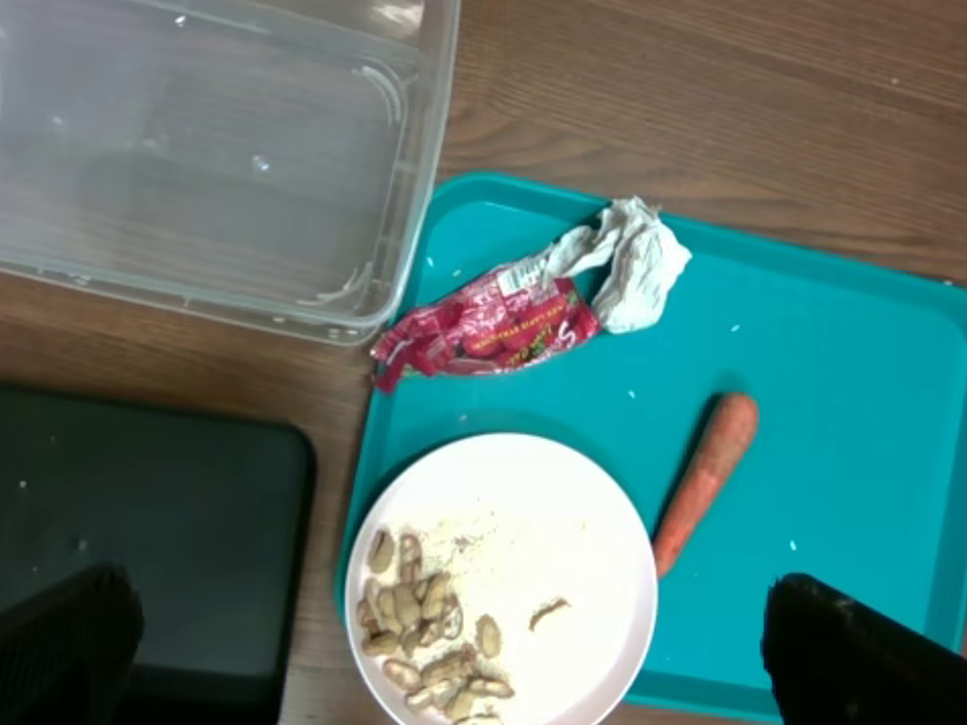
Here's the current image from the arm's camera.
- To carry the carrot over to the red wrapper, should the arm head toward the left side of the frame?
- yes
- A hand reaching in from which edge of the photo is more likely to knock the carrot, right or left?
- right
